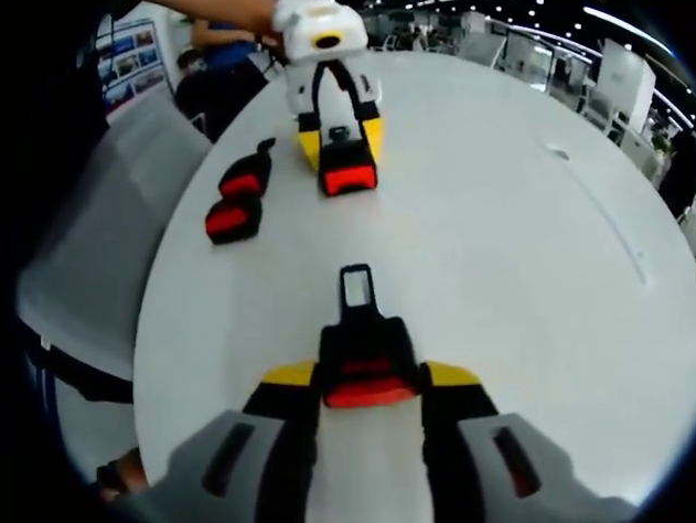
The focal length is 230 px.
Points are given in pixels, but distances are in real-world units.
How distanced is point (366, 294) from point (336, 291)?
0.094 feet

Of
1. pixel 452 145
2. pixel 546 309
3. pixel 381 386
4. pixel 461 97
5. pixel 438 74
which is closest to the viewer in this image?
pixel 381 386

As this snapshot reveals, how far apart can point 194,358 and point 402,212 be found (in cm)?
21.1

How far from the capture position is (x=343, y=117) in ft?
1.100

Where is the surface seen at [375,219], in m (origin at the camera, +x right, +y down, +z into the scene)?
(0.023, -0.036, 0.193)

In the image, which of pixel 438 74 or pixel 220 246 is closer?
pixel 220 246

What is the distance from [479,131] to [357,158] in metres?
0.232

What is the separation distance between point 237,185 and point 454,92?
0.533 metres

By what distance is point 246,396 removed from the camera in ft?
0.412

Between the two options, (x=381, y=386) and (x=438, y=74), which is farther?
(x=438, y=74)

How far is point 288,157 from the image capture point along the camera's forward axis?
0.906 feet

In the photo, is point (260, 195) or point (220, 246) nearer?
point (220, 246)

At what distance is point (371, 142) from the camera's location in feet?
0.708

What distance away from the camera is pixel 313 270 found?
0.567 feet

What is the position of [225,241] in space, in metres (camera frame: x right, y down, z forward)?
(-0.113, -0.019, 0.193)

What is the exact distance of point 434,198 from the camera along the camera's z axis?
200 millimetres

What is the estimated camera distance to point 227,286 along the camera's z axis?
6.93 inches

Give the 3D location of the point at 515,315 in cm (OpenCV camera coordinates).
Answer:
(11.7, 3.8, 13.0)

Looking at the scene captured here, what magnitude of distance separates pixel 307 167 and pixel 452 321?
0.222 metres

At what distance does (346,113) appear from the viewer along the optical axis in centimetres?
34.5

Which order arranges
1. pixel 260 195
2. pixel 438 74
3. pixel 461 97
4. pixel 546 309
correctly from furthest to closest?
pixel 438 74
pixel 461 97
pixel 260 195
pixel 546 309

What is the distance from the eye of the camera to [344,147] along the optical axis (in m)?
0.215

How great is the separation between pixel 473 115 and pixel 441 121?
96 mm
